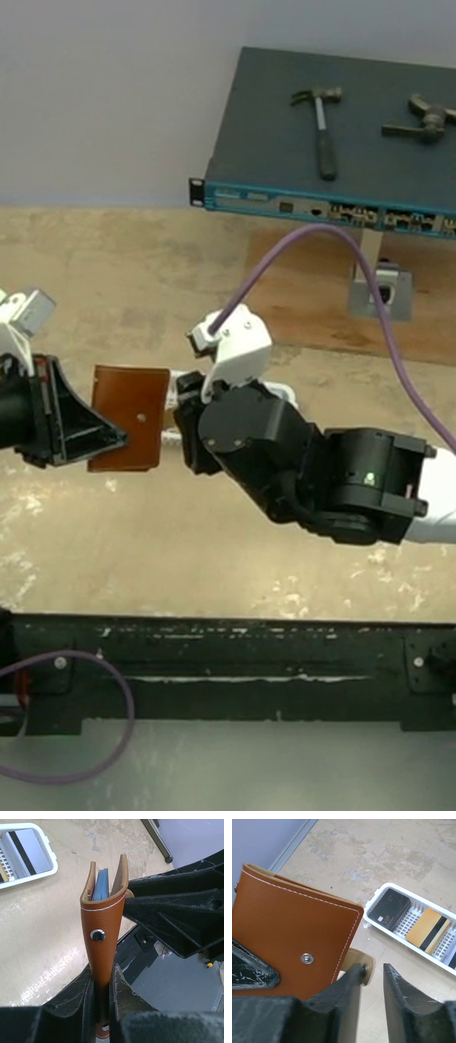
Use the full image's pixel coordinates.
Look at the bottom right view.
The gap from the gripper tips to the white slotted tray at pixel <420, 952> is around 262 mm.
